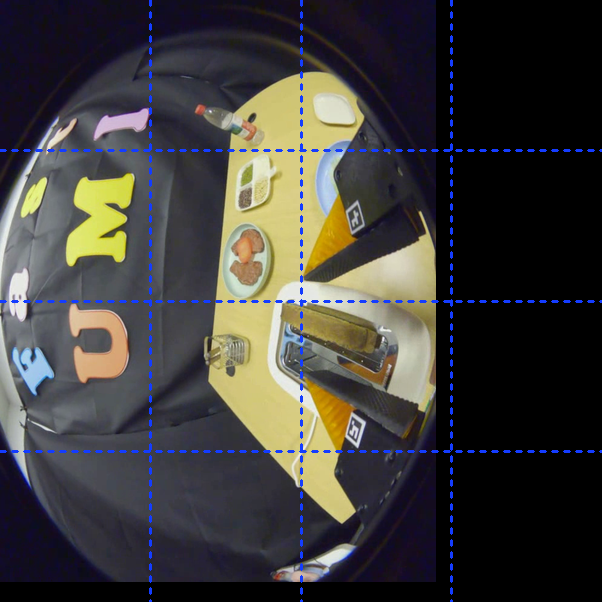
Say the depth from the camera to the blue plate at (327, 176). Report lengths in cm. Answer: 26
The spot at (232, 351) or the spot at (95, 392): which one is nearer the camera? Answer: spot at (232, 351)
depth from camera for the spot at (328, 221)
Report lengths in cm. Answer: 10
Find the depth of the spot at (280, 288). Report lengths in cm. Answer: 41
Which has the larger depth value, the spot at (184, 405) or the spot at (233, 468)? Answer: spot at (184, 405)
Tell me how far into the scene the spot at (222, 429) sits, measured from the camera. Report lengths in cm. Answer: 70
